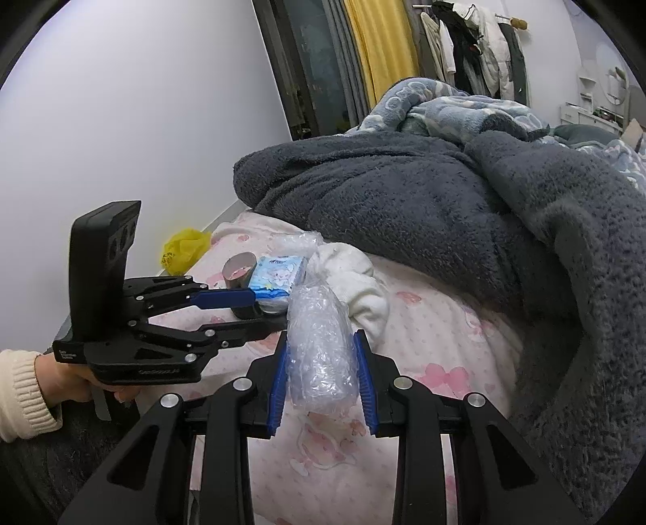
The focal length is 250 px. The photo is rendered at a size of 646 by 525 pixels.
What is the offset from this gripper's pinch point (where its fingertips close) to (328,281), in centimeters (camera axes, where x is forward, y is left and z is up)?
(6.7, -0.4, 3.0)

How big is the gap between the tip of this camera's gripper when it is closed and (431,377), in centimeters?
9.8

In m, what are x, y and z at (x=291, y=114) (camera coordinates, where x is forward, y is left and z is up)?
(2.159, 0.323, 1.616)

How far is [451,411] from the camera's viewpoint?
6.5 centimetres

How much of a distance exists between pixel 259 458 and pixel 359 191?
29.1 centimetres

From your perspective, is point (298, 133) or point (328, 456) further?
point (298, 133)

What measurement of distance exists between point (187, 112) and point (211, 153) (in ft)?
1.118

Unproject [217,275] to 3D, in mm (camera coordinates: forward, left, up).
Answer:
(316, 142, -4)

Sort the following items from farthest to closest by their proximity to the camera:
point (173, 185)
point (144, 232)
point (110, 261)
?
point (173, 185)
point (144, 232)
point (110, 261)

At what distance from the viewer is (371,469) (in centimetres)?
12.3

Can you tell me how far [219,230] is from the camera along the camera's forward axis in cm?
44.3

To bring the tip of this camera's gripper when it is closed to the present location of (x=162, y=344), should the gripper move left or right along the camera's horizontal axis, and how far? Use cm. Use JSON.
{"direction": "left", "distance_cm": 10.8}

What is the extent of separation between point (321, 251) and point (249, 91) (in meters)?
2.100

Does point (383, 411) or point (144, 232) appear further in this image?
point (144, 232)

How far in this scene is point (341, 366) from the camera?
0.093 metres

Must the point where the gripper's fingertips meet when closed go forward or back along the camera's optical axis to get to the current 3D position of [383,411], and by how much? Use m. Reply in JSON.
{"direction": "back", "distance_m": 0.061}

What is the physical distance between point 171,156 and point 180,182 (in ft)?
0.551

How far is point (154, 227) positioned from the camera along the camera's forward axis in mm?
1085

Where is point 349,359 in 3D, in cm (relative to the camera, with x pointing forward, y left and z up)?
(9.7, -1.1, -3.6)

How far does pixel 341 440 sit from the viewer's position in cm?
14.2

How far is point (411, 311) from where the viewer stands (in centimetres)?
21.7

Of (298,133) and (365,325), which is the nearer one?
(365,325)

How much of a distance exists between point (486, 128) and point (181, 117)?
1.538 meters

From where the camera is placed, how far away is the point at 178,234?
1182 mm

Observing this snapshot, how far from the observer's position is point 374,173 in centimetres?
29.9

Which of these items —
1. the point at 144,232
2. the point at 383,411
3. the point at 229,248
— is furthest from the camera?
the point at 144,232

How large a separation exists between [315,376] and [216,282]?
25.8cm
